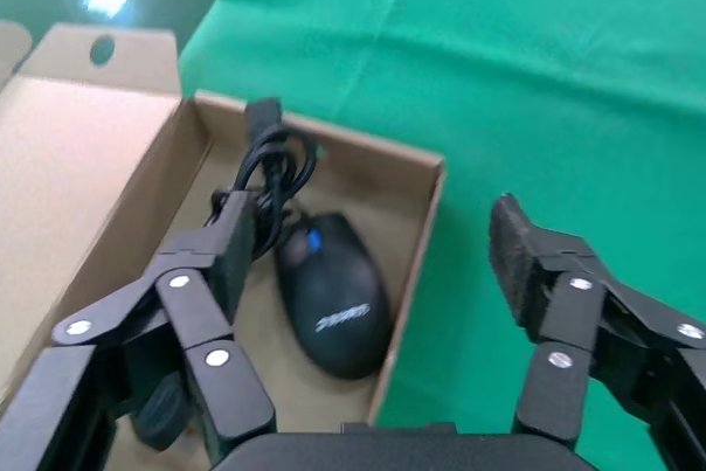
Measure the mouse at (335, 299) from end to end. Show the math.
Real size ≈ 10.6 cm
Opposite edges: (307, 215), (361, 377)
Size in the image = √((361 - 307)² + (377 - 215)²) = 171 px
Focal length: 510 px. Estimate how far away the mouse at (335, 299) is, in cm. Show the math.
Distance = focal length · real size / size in the image = 510 · 10.6 / 171 = 31.6 cm
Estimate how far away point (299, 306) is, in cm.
29.9
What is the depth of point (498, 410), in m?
0.292
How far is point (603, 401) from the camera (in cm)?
29.3
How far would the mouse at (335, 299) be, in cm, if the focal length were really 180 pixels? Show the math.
Distance = focal length · real size / size in the image = 180 · 10.6 / 171 = 11.2 cm
